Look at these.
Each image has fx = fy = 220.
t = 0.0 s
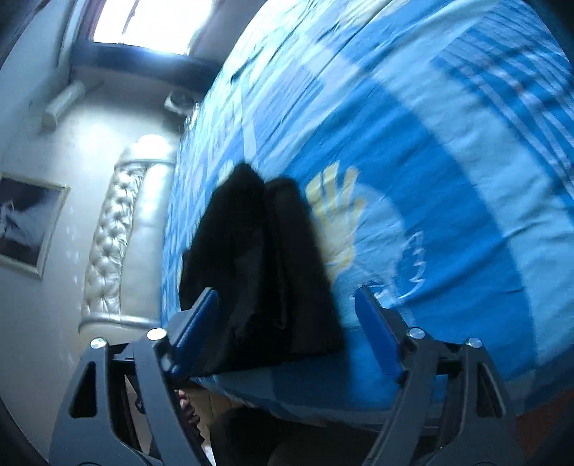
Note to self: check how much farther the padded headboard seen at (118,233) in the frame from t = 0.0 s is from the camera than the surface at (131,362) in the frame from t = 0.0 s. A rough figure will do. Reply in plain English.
I'd say 109 cm.
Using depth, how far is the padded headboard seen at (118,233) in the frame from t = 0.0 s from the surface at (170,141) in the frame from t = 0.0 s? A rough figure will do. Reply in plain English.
Straight line: 99 cm.
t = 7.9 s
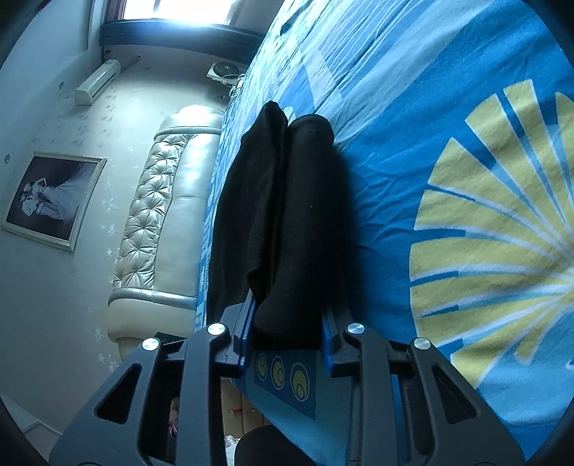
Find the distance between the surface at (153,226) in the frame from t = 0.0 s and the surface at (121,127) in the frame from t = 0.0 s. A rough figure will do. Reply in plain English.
Around 160 cm.
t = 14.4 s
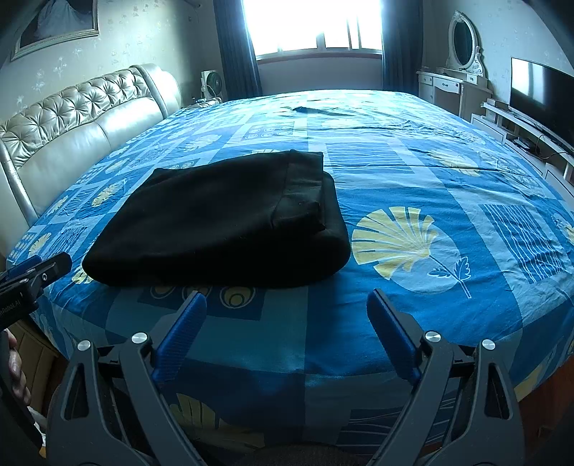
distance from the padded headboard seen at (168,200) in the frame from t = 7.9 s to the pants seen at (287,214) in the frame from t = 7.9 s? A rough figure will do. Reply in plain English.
It comes to 136 cm.
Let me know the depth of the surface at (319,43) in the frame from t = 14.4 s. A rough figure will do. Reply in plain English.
Looks like 217 cm.
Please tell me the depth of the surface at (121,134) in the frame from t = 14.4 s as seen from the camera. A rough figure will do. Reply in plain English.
Approximately 95 cm.
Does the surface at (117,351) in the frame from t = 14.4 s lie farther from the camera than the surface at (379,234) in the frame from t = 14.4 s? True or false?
false
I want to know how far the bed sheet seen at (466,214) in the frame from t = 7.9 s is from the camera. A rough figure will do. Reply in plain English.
That's 7 cm.
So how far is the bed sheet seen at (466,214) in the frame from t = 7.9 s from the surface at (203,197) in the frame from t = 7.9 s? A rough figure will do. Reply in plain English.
My estimate is 136 cm.
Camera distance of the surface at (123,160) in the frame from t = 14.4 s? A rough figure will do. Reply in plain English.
71 cm or so.
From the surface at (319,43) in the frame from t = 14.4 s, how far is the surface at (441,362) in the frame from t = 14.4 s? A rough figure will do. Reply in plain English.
About 339 cm, straight-line.
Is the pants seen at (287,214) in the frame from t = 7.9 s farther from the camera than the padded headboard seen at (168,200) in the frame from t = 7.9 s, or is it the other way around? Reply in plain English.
The padded headboard sits farther back.
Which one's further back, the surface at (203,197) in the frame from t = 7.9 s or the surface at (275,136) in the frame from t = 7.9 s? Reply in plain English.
Farther: the surface at (203,197) in the frame from t = 7.9 s
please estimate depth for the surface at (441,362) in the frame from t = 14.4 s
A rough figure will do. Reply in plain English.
The camera is 5 cm from the surface at (441,362) in the frame from t = 14.4 s.
